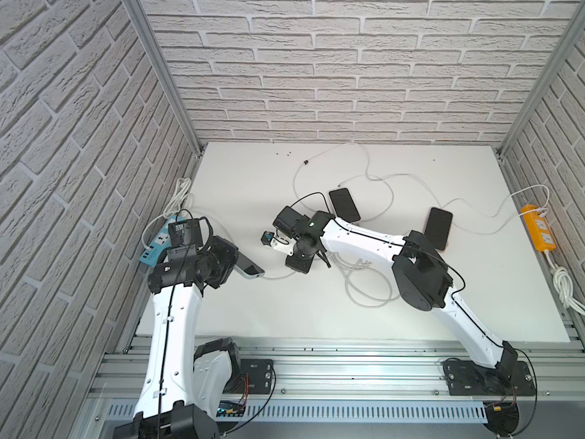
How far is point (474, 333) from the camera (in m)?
0.626
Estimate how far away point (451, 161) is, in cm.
119.4
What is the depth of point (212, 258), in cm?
66.4
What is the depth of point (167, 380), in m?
0.415
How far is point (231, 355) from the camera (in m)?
0.673
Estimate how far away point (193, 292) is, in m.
0.513
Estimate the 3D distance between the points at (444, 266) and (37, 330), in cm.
77.1
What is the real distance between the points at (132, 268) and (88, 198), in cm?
25.9
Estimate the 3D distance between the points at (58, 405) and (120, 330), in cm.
19.7
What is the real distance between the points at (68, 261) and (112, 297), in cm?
19.0
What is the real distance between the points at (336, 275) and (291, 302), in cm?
14.5
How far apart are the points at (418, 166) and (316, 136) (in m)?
0.395
